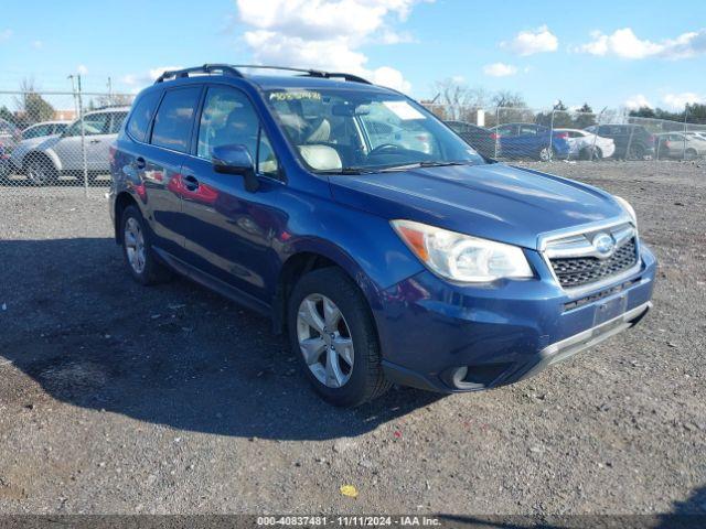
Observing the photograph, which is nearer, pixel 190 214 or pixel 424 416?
pixel 424 416

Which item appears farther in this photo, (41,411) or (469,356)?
(41,411)

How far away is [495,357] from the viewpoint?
9.72 ft

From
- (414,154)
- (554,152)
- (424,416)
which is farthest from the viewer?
(554,152)

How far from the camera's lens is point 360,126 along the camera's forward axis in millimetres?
4406

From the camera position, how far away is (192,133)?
4824 mm

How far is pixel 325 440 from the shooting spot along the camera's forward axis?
3.34m

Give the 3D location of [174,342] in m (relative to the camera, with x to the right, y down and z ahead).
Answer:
(-1.36, 0.59, 4.68)

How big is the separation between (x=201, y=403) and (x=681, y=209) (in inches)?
384

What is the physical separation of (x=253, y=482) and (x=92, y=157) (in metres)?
12.4

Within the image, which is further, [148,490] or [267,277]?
[267,277]

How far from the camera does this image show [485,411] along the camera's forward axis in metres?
3.63

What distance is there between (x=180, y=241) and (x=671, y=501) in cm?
381

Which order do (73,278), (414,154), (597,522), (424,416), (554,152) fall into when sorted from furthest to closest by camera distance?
1. (554,152)
2. (73,278)
3. (414,154)
4. (424,416)
5. (597,522)

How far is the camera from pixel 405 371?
122 inches

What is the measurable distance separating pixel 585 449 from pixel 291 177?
2.25 m

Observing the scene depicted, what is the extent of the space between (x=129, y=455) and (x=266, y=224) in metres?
1.54

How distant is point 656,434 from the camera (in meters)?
3.36

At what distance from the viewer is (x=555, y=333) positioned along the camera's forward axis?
300cm

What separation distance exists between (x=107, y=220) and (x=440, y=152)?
6.65 metres

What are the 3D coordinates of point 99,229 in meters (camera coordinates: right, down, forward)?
(-3.63, -0.50, 8.80)

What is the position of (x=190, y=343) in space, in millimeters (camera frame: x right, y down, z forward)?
(-1234, 598, 4656)

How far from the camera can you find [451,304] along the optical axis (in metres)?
2.89
